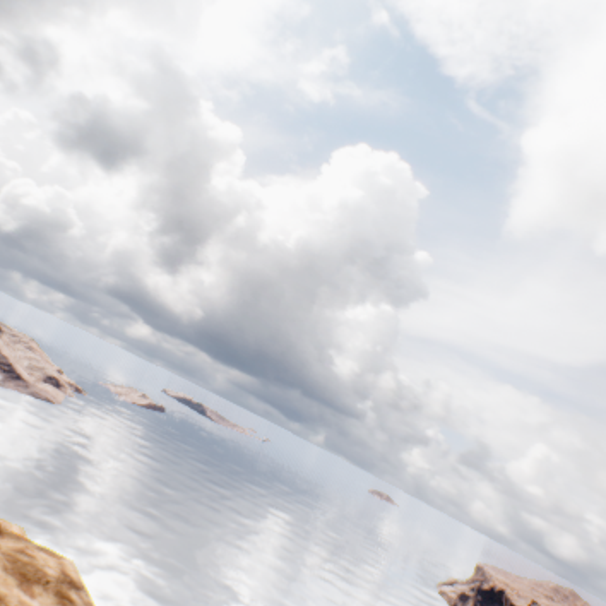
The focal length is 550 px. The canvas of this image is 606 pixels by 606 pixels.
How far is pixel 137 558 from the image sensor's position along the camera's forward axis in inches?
3221

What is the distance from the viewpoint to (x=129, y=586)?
72.5 meters

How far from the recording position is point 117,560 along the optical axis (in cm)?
7781

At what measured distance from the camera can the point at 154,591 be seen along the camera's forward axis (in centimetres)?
7493

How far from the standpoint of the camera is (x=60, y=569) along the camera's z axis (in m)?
4.55

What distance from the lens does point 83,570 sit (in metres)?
70.1

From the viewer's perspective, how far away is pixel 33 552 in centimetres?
464

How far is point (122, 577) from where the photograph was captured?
242 ft
